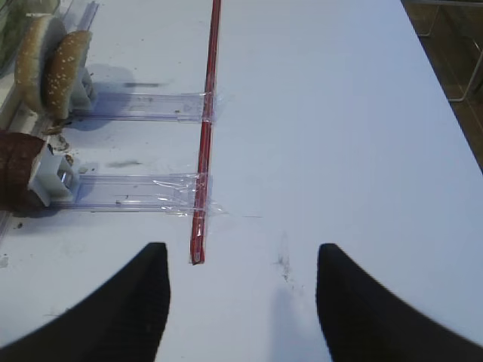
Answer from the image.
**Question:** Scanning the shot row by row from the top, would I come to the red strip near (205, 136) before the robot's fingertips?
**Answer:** yes

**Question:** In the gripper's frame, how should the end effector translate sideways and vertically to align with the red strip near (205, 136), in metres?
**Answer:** left 0.035 metres, down 0.025 metres

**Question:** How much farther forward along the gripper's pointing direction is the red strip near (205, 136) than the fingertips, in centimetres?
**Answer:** 24.0 centimetres

